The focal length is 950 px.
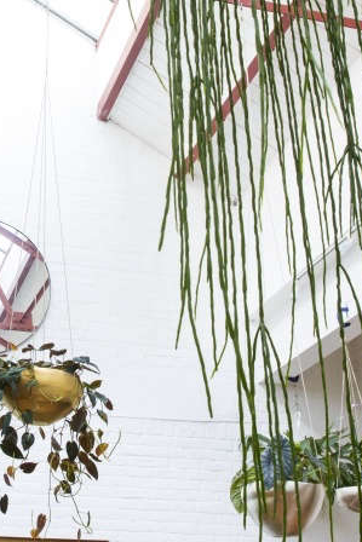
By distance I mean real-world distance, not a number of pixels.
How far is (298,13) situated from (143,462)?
525cm

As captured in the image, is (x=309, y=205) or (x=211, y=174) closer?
(x=211, y=174)

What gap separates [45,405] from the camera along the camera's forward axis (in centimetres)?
320

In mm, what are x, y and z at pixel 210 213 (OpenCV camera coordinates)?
(27, -56, 929)

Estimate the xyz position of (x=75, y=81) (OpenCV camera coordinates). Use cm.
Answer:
(-78, -142, 703)

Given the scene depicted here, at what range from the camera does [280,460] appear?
2.48 feet

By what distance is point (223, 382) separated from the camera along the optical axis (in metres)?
6.38

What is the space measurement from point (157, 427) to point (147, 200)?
168 centimetres

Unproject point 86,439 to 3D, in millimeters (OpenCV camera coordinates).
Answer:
(-375, 662, 3798)

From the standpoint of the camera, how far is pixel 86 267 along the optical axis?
6406 millimetres

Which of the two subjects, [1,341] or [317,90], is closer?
[317,90]

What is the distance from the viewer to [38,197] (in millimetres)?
6526

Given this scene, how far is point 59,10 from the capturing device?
711cm

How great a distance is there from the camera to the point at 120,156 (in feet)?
22.6

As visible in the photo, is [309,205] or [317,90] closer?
[317,90]

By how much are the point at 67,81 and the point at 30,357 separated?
227 cm

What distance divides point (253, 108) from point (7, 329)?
7.08ft

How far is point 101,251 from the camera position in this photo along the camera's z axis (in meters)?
6.50

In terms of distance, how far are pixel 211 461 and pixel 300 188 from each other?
5449mm

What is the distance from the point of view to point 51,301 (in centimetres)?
622

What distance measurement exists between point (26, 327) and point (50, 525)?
4.05ft
